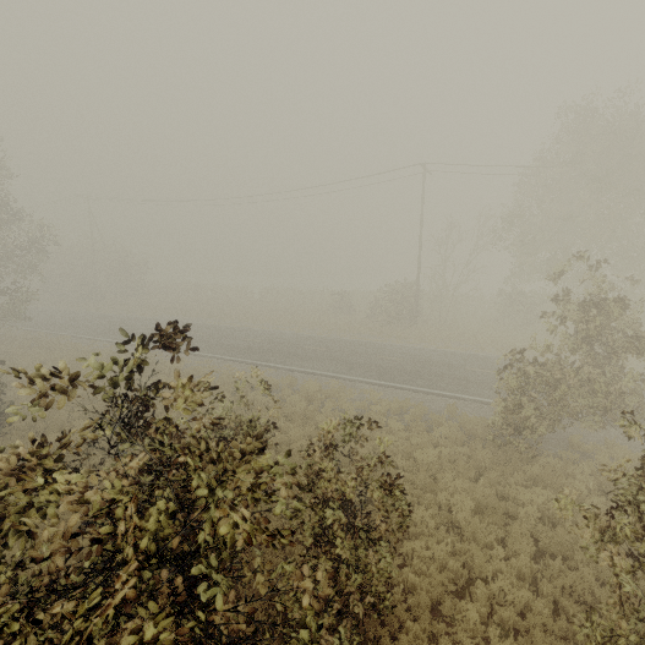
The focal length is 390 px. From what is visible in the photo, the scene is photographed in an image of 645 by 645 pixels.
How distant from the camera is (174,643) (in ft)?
9.82

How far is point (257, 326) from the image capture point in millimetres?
32668

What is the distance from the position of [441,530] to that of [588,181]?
2276 cm

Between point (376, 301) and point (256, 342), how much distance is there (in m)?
11.9

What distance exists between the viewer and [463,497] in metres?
9.48

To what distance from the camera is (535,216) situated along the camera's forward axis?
24.9 m

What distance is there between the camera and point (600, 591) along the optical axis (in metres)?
6.74

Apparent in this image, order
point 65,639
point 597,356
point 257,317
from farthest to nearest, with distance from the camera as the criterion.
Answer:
1. point 257,317
2. point 597,356
3. point 65,639

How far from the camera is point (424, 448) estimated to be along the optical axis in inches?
469

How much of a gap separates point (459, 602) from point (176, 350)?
7096mm

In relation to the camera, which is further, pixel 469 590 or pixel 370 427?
pixel 469 590

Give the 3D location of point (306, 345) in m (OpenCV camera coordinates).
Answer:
(-0.97, 1.60, 25.26)

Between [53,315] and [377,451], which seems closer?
[377,451]

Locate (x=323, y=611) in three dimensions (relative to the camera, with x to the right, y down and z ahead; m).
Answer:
(0.03, 4.88, 6.29)

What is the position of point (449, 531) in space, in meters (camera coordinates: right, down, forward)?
(3.15, 5.18, 9.16)

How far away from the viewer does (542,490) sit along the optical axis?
973cm

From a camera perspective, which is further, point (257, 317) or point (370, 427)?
point (257, 317)

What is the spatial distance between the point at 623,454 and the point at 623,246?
55.9ft

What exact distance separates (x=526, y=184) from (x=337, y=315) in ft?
58.4

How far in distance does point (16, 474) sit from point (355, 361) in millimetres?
18377

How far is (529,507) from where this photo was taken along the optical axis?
911 centimetres

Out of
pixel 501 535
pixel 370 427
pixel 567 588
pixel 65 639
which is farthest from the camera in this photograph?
pixel 501 535
